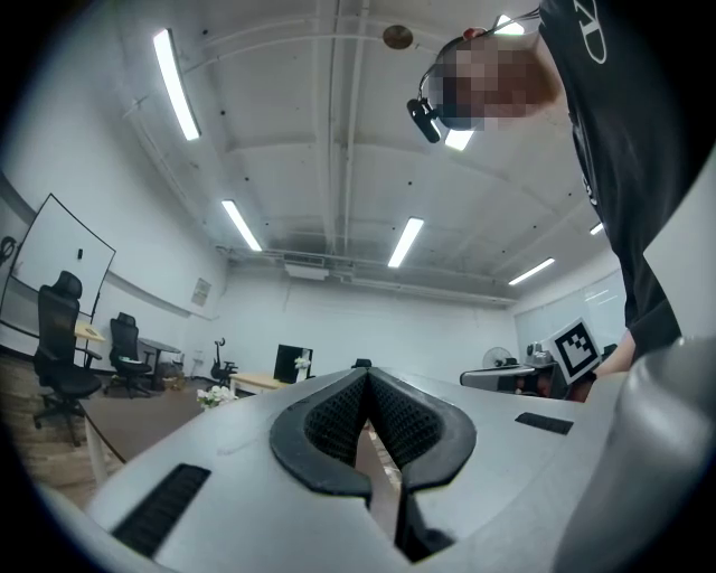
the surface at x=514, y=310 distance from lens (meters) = 4.42
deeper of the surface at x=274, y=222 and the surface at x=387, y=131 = surface at x=274, y=222
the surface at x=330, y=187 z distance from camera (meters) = 2.33
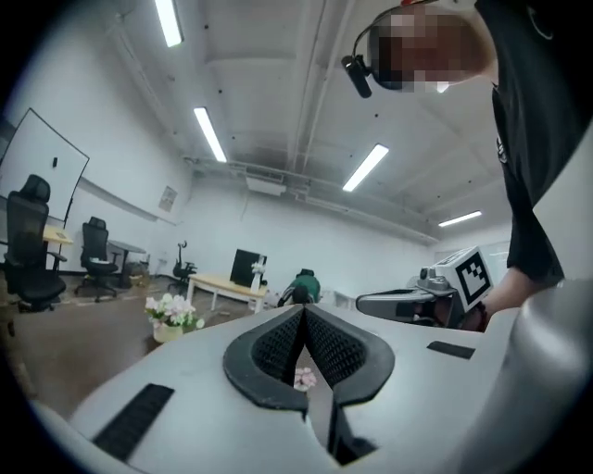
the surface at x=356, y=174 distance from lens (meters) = 2.28
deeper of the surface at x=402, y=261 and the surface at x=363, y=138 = surface at x=402, y=261
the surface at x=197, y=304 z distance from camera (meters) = 2.31
